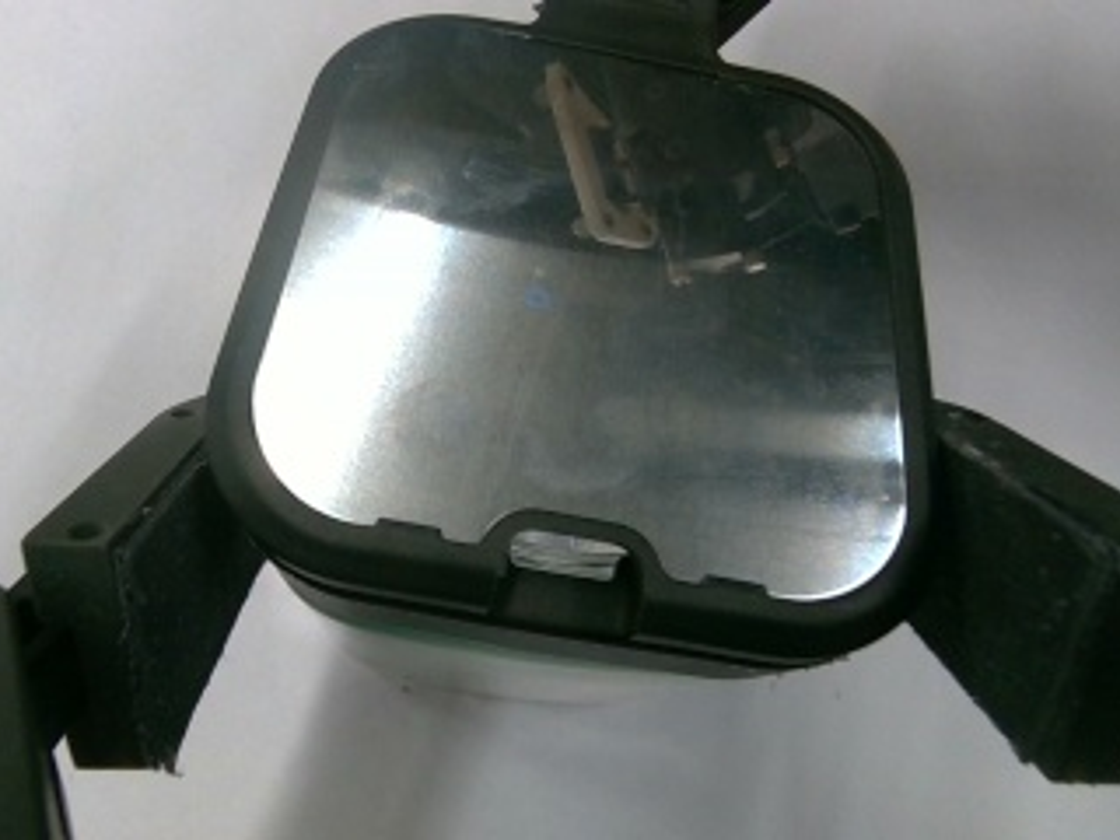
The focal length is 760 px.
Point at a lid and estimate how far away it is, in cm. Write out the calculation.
Location: (572, 372)
Endpoints: (251, 278), (924, 390)
Apparent size = sqrt((924 - 251)^2 + (390 - 278)^2) = 682 px
Actual size: about 6.9 cm
Distance from the camera = focal length * actual size / apparent size = 760 * 6.9 / 682 = 7.7 cm
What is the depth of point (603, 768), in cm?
14.4
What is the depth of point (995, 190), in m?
0.205
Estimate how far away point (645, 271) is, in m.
0.079
